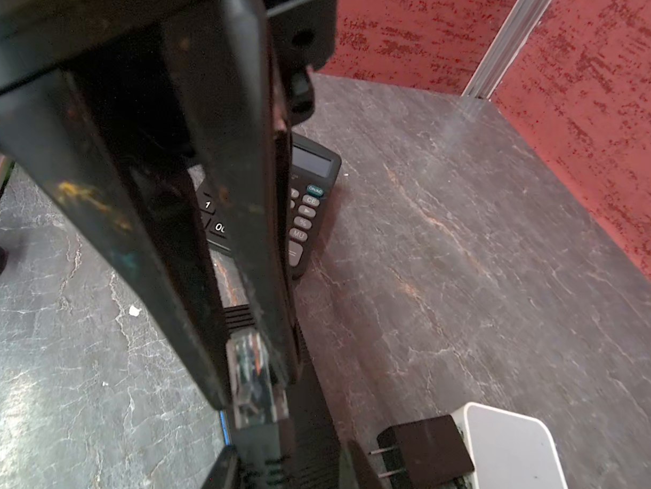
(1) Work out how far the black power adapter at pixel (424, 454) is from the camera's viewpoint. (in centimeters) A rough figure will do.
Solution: 24 centimeters, roughly.
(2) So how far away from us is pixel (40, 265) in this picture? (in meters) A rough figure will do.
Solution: It's about 0.25 meters away.
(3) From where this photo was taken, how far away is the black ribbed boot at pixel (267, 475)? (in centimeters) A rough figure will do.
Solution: 8 centimeters, roughly.
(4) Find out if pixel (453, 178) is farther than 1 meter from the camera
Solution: No.
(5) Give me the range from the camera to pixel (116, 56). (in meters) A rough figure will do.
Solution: Roughly 0.07 meters from the viewpoint.
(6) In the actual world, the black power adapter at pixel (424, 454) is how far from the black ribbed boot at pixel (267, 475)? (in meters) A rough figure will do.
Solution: About 0.19 meters, straight-line.
